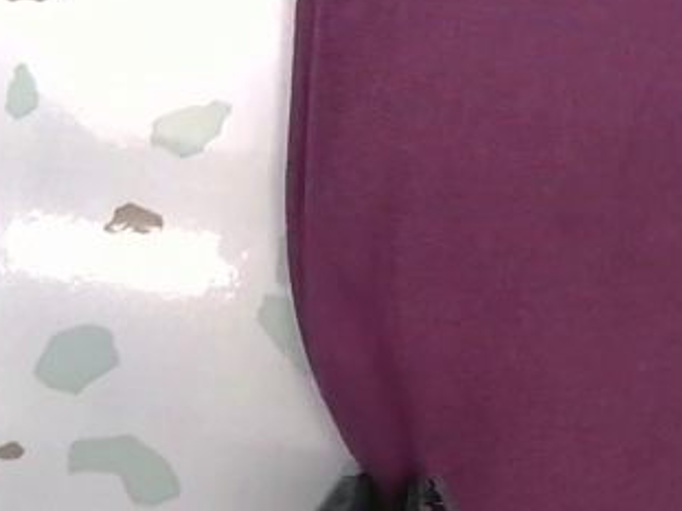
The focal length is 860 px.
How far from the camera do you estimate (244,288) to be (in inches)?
5.82

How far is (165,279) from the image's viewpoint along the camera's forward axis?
14.8 cm

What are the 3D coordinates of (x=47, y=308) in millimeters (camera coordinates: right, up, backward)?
(-49, -9, -148)

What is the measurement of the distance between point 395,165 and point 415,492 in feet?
0.179

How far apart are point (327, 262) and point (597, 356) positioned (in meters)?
0.049

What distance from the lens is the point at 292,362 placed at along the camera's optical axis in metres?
0.147

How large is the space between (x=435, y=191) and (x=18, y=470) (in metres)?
0.085

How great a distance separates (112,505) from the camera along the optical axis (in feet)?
0.486

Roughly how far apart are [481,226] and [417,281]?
14 mm

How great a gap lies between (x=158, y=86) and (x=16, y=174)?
2.7cm

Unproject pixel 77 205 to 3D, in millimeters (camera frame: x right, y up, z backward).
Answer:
(-43, 8, -148)

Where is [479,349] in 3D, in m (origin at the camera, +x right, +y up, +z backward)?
(0.024, -0.016, -0.145)

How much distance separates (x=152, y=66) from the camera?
0.148 meters

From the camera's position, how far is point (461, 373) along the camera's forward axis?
0.477 ft

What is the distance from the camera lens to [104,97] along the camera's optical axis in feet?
0.486

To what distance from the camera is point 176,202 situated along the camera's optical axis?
0.148 meters

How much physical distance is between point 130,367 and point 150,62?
0.051 meters

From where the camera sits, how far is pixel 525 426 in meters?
0.145
